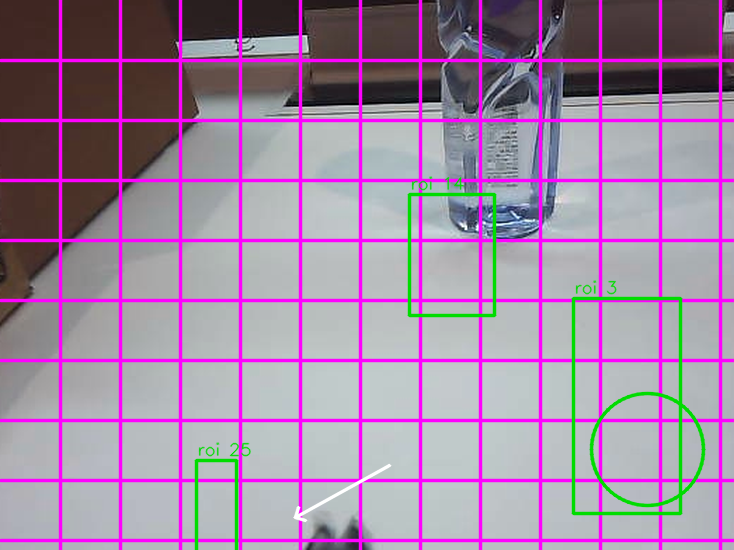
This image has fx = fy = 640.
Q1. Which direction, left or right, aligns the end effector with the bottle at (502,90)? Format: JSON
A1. {"answer": "right"}

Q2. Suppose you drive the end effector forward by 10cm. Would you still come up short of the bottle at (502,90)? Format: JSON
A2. {"answer": true}

